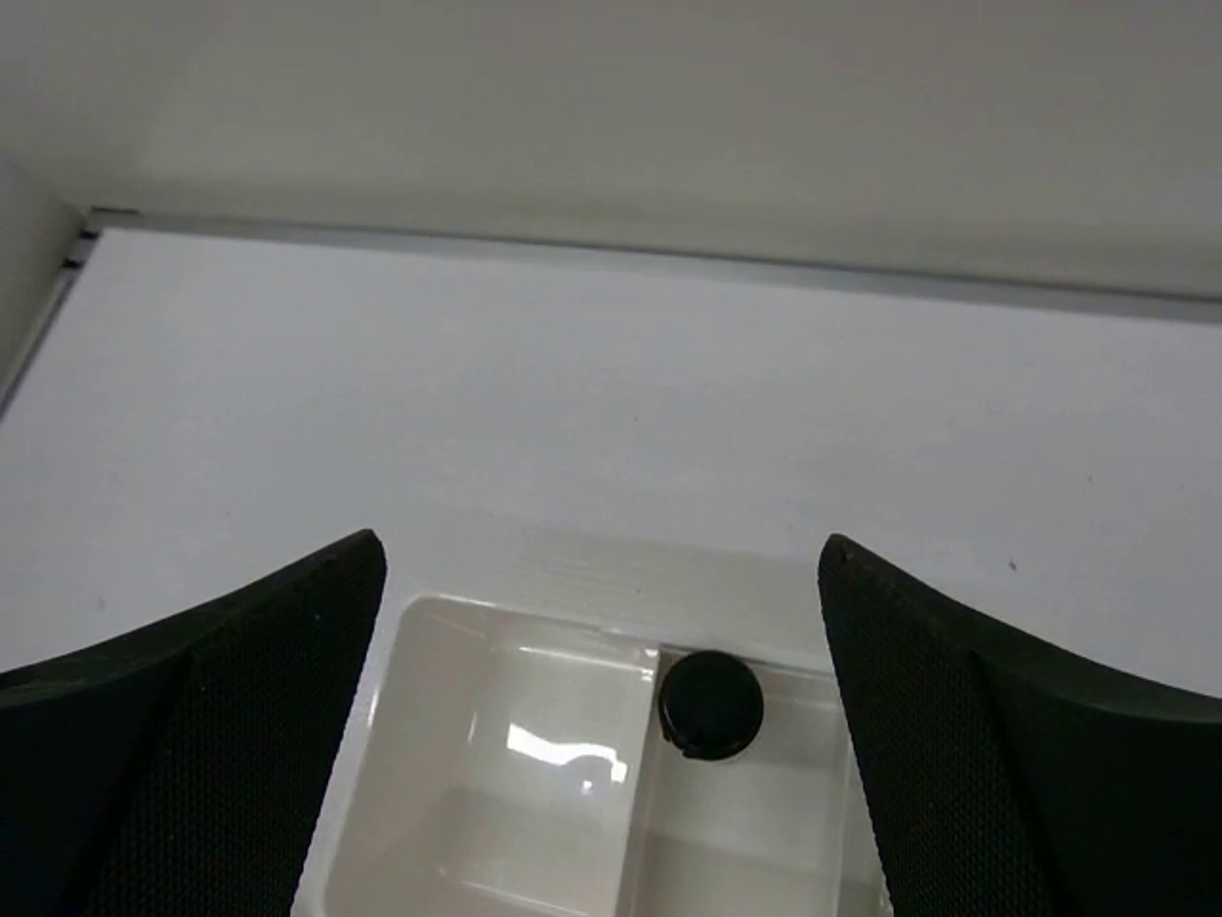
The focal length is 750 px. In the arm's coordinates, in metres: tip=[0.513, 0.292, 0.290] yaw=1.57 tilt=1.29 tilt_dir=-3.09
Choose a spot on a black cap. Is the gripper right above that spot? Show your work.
Black cap: at (711, 698)
Where the gripper would land: (696, 662)
Error right in the picture ~ 0.005 m
Error up in the picture ~ -0.013 m
Picture right, in the arm's axes = (cos(yaw), sin(yaw)) = (cos(1.57), sin(1.57)) = (0.001, 1.000)
Picture up, in the arm's axes = (-sin(yaw), cos(yaw)) = (-1.000, 0.001)
Move = error right * picture right + error up * picture up = 0.005 * (0.001, 1.000) + (-0.013) * (-1.000, 0.001) = (0.013, 0.005) m
Target = tip + move = (0.513, 0.292) + (0.013, 0.005) = (0.526, 0.297) m
Length of the move = sqrt(0.013**2 + 0.005**2) = 0.014 m
Lined up (within 0.02 m)? 0.014 < 0.02, so yes
